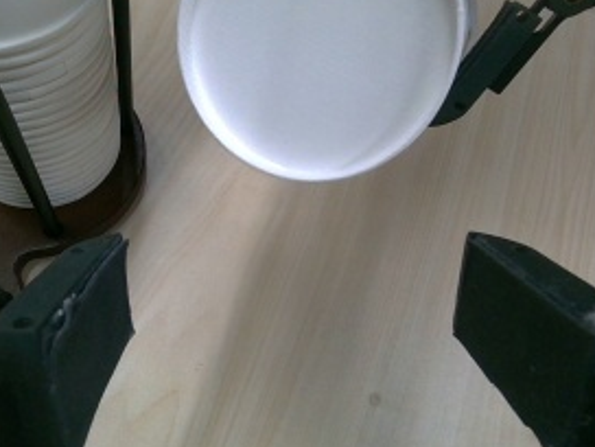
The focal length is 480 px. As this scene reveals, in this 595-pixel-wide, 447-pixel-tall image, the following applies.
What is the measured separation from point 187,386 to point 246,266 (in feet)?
0.21

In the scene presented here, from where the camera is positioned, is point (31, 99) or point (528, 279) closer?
point (528, 279)

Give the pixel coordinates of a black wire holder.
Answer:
(12, 136)

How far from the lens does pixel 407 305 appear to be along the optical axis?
0.25 m

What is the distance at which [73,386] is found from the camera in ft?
0.23

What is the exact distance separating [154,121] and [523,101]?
249mm

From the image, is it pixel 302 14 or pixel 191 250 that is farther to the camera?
pixel 191 250

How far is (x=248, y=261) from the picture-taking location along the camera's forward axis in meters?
0.24

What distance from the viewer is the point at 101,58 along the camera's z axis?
0.539ft

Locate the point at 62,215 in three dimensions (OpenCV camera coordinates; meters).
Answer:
(-0.109, -0.004, 0.209)

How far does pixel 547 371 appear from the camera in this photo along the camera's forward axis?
2.96 inches

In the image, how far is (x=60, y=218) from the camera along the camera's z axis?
0.21 meters

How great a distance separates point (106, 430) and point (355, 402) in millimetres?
112

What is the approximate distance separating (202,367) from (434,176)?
0.572 feet

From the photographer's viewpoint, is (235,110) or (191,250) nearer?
(235,110)

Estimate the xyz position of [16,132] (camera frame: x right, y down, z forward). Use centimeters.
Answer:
(-8.5, -2.8, 13.5)

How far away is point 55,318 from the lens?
6.5cm

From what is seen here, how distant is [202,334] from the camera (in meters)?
0.22
